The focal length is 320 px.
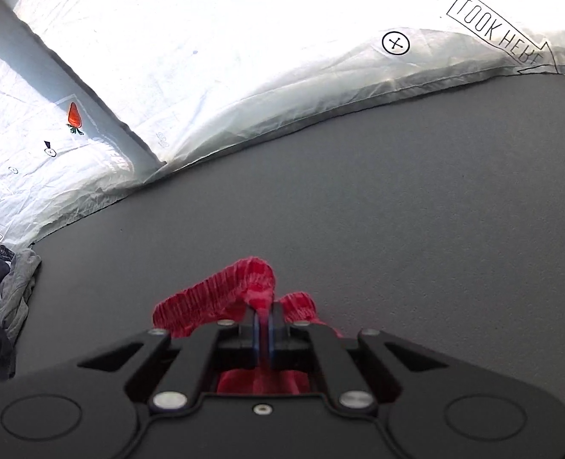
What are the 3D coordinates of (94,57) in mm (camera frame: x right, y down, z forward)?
(-220, -205, 288)

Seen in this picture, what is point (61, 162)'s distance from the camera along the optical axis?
47.9cm

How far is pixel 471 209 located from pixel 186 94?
31.6 cm

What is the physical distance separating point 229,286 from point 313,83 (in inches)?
10.12

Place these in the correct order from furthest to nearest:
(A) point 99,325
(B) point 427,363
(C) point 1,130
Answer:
1. (C) point 1,130
2. (A) point 99,325
3. (B) point 427,363

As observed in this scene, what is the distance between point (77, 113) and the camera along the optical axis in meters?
0.37

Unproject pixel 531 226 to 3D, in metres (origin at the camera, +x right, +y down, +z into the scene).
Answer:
(0.165, -0.002, 0.164)

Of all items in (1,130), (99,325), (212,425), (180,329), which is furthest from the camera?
(1,130)

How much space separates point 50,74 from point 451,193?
1.566 feet

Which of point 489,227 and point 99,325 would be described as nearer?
point 489,227

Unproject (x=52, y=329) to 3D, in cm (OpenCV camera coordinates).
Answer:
(-36.7, 16.2, 39.5)

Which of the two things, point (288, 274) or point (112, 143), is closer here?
point (288, 274)

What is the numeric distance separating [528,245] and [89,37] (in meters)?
0.45

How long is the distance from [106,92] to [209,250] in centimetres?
25.1

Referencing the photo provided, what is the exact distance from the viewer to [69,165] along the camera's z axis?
492 mm

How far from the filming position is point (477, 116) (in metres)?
0.23

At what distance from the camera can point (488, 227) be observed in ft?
0.60

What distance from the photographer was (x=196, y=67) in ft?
1.00

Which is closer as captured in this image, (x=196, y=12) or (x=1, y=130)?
(x=196, y=12)

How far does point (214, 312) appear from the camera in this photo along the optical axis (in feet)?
0.54

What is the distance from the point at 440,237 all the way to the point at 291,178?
0.16 meters

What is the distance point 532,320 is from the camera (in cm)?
13.6

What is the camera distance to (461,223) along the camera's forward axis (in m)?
0.20
